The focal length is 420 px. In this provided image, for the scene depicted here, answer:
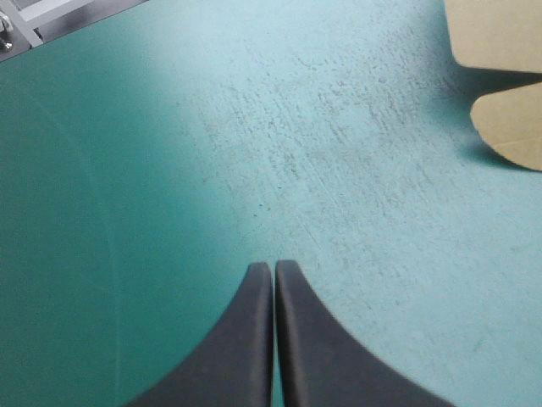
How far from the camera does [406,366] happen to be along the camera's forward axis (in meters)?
0.368

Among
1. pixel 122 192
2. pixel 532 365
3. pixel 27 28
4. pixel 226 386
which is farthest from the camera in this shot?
pixel 27 28

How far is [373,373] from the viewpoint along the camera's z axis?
0.215ft

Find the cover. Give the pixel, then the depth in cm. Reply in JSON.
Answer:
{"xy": [518, 127], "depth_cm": 40.9}

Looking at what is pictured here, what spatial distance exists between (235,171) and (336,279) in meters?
0.174

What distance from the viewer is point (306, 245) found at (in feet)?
1.435

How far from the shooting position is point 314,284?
416 millimetres

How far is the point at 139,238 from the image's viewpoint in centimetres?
47.5

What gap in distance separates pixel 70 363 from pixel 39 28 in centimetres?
214.5

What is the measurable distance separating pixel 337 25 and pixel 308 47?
54mm

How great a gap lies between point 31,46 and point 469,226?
2222 millimetres

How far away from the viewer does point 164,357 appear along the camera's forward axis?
0.407 m

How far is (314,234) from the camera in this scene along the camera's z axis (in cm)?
44.1

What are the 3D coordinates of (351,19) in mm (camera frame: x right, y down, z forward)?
(116, -228, 589)

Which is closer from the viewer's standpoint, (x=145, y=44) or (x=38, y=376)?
(x=38, y=376)

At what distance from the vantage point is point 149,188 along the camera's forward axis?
507 mm

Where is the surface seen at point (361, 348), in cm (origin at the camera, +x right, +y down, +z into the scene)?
(1.6, 2.9, 7.3)

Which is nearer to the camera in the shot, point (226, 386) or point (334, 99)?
point (226, 386)
